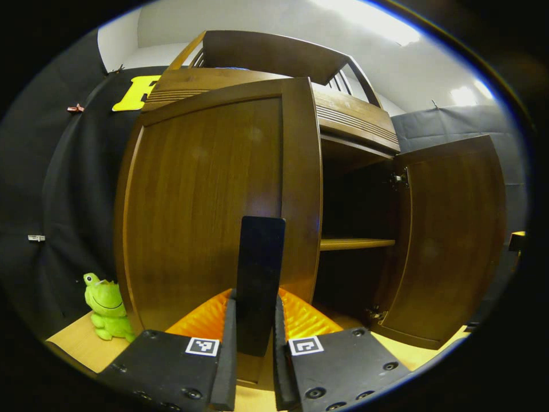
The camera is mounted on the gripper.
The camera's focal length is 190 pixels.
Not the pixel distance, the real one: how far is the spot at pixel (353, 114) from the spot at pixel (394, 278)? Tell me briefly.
That's roughly 44.3 centimetres.
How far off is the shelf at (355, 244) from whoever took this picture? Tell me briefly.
Around 33.3 centimetres.
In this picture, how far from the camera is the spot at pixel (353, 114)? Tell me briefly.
Approximately 34.4 centimetres.
